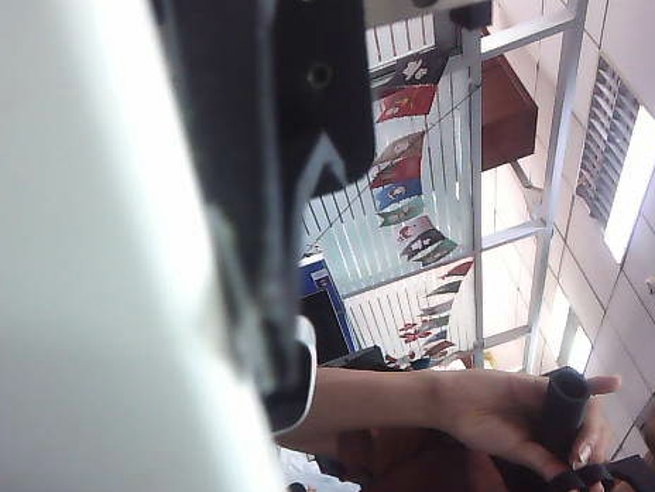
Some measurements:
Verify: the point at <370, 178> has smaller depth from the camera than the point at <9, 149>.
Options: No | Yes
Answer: No
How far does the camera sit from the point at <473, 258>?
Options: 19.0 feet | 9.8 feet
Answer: 9.8 feet
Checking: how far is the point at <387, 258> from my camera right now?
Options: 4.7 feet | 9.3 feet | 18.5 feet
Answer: 9.3 feet
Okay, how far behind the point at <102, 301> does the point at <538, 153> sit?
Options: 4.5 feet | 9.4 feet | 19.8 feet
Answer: 9.4 feet
